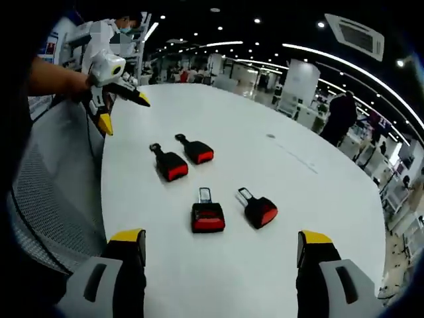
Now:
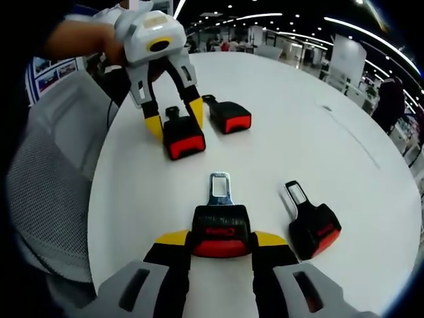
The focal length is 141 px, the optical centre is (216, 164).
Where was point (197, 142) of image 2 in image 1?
[183, 169]
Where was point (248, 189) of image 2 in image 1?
[217, 194]
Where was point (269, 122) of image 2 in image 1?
[225, 154]
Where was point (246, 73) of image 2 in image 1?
[205, 111]
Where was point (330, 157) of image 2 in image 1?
[270, 170]
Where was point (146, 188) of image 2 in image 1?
[153, 201]
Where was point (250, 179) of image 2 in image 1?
[216, 189]
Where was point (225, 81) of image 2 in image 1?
[190, 121]
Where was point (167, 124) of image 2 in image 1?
[159, 159]
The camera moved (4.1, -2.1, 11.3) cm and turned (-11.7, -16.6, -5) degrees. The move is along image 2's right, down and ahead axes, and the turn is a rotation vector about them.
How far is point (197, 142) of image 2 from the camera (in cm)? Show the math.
Match in image 1: (183, 169)
Lens distortion: small
Without the rotation = (183, 169) rotated by (11.7, 16.6, 5) degrees = (225, 139)
Parallax in x = 225 - 197 = 28 px
Pixels from centre = 225 - 216 = 9 px
Depth = (focal length * move right - pixels from centre * move ahead) / parallax = (141 * 4.1 - 9 * 11.3) / 28 = (578.1 - 101.7) / 28 = 476.4 / 28 = 17.0 cm
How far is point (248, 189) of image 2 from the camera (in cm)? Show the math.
Match in image 1: (217, 194)
Lens distortion: small
Without the rotation = (217, 194) rotated by (11.7, 16.6, 5) degrees = (257, 167)
Parallax in y = 167 - 189 = -22 px
Pixels from centre = 167 - 164 = 3 px
Depth = (focal length * move down - pixels from centre * move ahead) / parallax = (141 * (-2.1) - 3 * 11.3) / (-22) = (-296.1 - 33.9) / (-22) = -330 / (-22) = 15.0 cm
